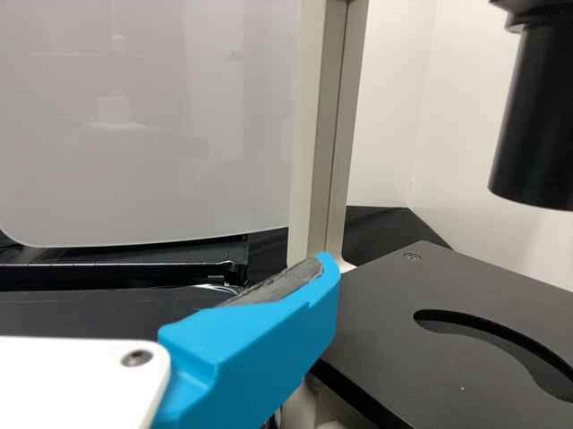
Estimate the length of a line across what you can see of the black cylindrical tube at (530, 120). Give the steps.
True span ≈ 7.4 cm
Endpoints: (530, 26), (530, 204)
Span in the image = 204 - 26 = 178 px
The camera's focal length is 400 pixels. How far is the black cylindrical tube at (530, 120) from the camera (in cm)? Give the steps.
Distance = focal length · true span / span in the image = 400 · 7.4 / 178 = 16.6 cm
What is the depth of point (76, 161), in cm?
37.4
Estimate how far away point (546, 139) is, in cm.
16.7
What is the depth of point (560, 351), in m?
0.218
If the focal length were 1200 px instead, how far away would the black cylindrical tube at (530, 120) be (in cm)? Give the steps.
Distance = focal length · true span / span in the image = 1200 · 7.4 / 178 = 49.9 cm
